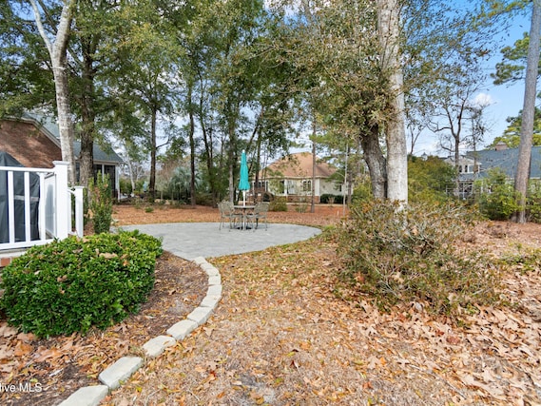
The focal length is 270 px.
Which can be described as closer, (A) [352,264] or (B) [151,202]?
(A) [352,264]

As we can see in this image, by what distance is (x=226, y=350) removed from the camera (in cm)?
219

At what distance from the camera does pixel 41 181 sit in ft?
10.2

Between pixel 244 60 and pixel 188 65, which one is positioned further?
pixel 188 65

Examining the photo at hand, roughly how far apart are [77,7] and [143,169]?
3161 cm

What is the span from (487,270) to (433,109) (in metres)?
4.09

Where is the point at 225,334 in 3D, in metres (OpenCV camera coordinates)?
(-0.42, 1.20, 2.42)

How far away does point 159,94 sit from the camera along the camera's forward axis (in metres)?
15.2

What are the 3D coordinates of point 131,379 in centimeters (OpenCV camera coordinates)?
(-98, 124, 183)

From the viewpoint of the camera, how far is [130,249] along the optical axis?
8.97 ft

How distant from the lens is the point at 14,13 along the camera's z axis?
9.97 m

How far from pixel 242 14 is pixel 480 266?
37.4ft

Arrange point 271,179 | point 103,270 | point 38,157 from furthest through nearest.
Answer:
point 271,179 → point 38,157 → point 103,270

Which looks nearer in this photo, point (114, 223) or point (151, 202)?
point (114, 223)

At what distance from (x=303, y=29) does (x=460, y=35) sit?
10.3 feet

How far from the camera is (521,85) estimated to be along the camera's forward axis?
39.7ft

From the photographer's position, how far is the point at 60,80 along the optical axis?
7882 mm

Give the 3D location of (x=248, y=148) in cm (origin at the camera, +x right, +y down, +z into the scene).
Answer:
(-142, -340, 1664)

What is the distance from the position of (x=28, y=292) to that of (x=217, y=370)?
1659 mm

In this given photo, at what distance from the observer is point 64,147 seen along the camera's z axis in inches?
303

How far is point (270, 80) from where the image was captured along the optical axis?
400 inches

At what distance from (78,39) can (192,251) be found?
482 inches

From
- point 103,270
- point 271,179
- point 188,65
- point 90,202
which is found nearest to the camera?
point 103,270
